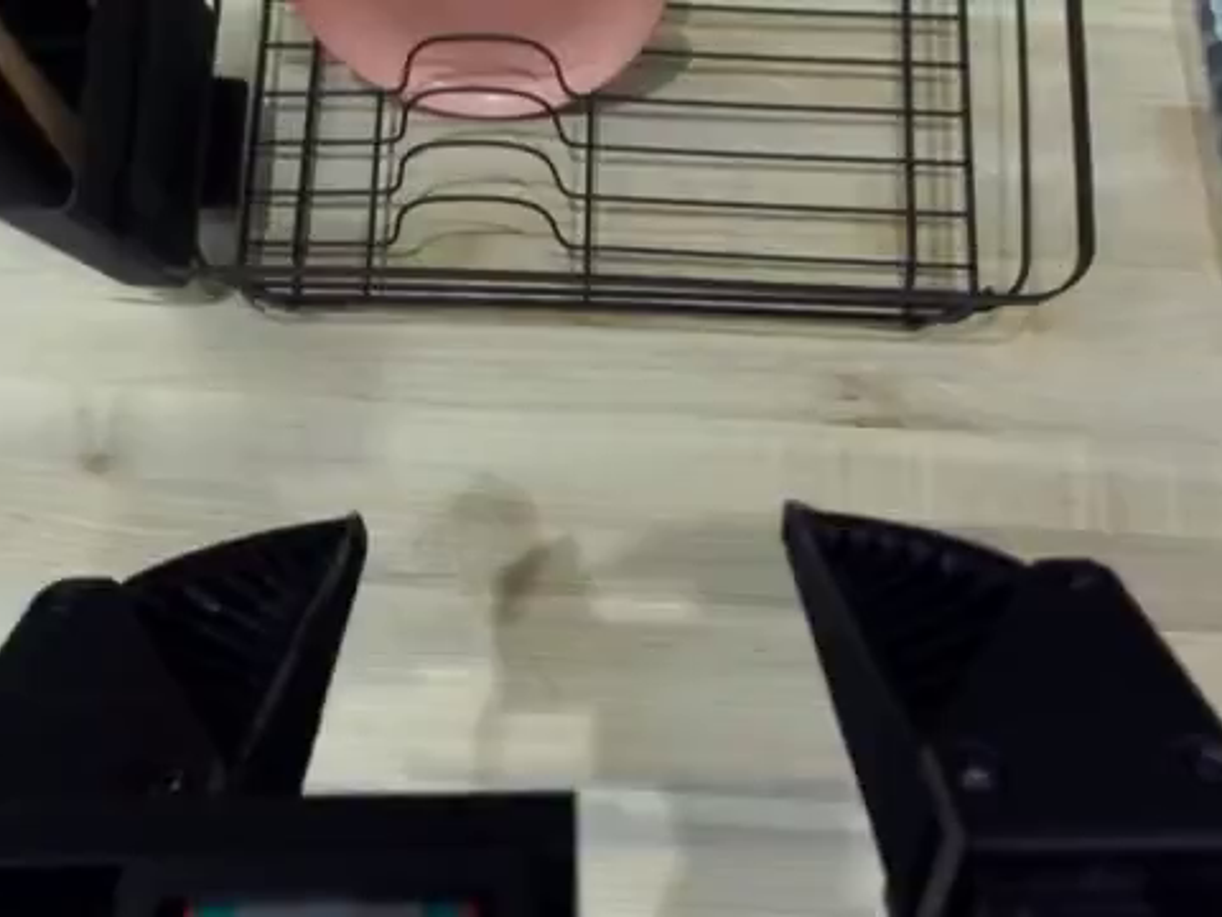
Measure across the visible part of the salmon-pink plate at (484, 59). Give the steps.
True size ≈ 14.6 cm
Edges: (337, 58), (635, 58)
Size in pixels = 635 − 337 = 298 px
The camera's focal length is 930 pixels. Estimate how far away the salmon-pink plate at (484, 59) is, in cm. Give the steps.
Distance = focal length × true size ÷ size in pixels = 930 × 14.6 ÷ 298 = 45.6 cm
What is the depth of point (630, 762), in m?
0.444
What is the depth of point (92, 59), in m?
0.364
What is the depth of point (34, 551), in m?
0.459
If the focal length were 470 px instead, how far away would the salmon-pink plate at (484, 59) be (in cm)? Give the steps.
Distance = focal length × true size ÷ size in pixels = 470 × 14.6 ÷ 298 = 23.0 cm
